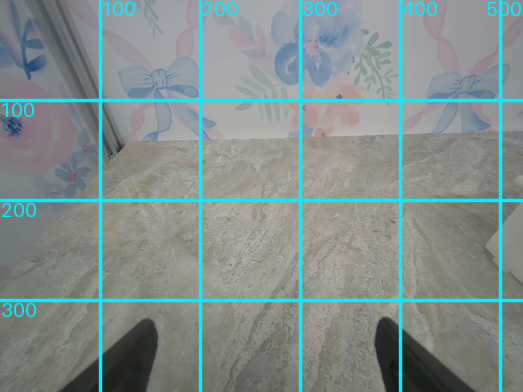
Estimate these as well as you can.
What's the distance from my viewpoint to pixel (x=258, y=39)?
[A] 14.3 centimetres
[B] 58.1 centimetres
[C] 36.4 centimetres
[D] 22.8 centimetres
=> C
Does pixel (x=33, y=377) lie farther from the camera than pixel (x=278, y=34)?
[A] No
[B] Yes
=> A
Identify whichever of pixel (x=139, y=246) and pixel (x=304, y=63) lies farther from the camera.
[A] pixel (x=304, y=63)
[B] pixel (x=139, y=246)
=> A
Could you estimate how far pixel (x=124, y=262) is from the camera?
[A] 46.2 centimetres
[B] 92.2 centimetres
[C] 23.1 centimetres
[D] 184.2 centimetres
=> C
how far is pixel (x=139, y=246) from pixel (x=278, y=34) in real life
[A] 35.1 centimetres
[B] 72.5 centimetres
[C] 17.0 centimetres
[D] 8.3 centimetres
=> A
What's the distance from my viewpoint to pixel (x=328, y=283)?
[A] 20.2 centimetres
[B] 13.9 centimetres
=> A
